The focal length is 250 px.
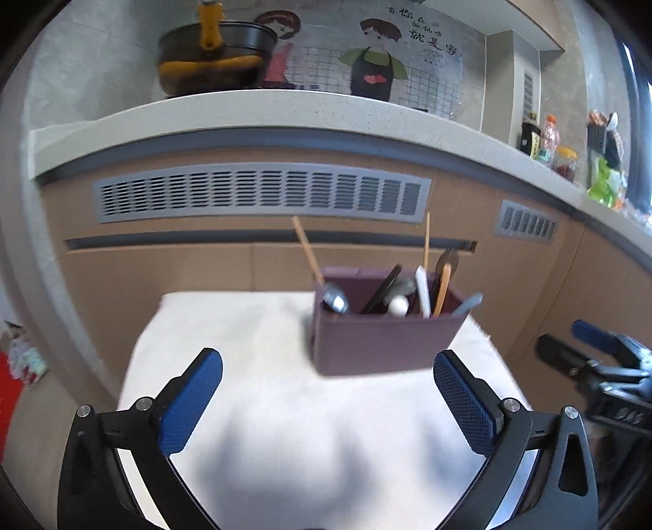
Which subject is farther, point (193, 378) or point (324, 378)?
point (324, 378)

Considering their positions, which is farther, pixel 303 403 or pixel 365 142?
pixel 365 142

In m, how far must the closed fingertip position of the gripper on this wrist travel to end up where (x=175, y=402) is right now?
0.083

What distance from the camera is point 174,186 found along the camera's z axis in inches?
12.48

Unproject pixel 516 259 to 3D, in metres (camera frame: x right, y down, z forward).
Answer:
(0.477, -0.043, 0.502)

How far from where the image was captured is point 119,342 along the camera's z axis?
453 millimetres

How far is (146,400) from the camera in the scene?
0.211ft

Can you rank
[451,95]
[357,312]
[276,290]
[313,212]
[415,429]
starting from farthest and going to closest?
[451,95], [276,290], [313,212], [357,312], [415,429]

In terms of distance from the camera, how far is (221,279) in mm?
415

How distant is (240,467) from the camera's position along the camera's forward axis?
0.596ft

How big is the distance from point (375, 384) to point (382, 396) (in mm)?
19

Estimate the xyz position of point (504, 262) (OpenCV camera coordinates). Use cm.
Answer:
(43.2, -3.3, 49.9)

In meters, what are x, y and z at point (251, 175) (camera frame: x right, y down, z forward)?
(-0.110, -0.147, 0.334)

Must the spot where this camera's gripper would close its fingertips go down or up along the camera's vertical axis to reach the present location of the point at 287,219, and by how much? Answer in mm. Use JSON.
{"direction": "up", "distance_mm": 122}

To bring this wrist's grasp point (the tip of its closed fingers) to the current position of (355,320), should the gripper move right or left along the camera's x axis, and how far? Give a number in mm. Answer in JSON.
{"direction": "right", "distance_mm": 28}

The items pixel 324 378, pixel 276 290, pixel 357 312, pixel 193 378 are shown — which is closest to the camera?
pixel 193 378

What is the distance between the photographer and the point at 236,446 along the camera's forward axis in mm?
201

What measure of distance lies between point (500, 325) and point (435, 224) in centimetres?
46.7

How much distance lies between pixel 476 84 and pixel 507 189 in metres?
0.793

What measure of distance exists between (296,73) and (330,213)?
0.686 metres

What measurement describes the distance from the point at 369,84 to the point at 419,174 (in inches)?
25.21

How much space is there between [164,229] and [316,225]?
25.8 cm

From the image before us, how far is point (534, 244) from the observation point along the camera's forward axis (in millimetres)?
489

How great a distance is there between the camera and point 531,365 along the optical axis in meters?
0.611

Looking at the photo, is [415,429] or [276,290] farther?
[276,290]

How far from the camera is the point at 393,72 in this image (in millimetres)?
694

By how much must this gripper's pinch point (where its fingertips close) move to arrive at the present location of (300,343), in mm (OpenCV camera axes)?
(-36, 59, 210)
